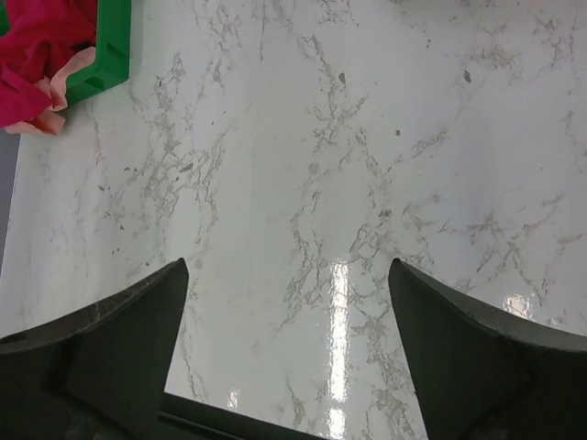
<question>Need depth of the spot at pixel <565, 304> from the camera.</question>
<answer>Around 28.1 cm</answer>
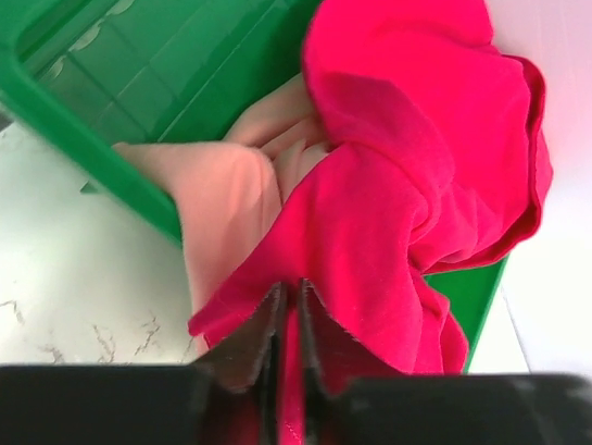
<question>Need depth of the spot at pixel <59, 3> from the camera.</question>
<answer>Around 12.9 cm</answer>
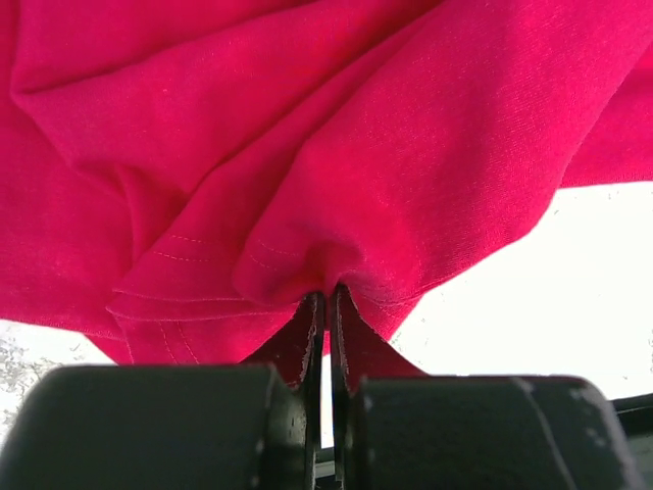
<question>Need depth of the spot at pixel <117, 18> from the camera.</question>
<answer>Around 11.1 cm</answer>
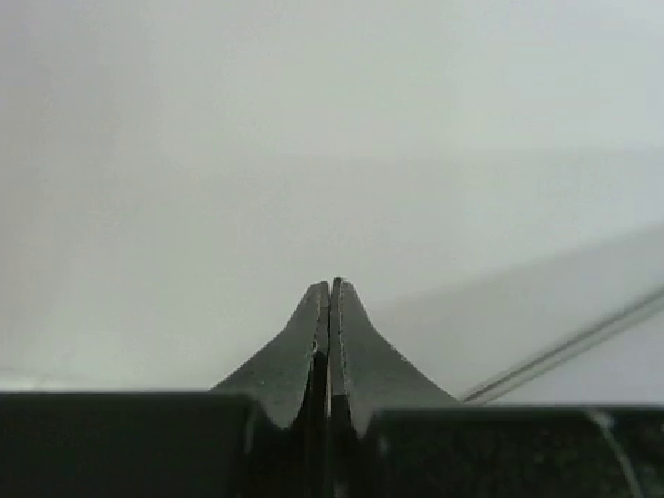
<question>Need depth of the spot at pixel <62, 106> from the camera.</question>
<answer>Around 37.0 cm</answer>
